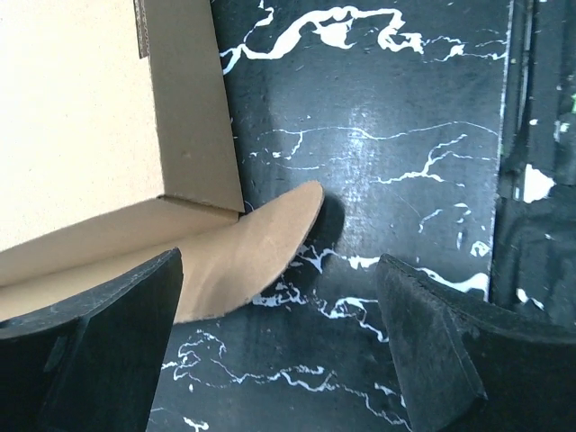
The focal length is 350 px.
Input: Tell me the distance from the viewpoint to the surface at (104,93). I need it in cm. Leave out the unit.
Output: 15.2
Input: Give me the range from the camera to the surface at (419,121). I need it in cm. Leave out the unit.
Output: 16.2
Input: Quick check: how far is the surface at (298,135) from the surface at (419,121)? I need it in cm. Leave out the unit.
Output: 6.0
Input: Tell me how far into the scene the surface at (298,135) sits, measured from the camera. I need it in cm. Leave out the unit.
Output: 18.5
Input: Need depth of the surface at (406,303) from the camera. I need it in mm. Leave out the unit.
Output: 110
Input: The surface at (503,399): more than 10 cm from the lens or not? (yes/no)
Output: No
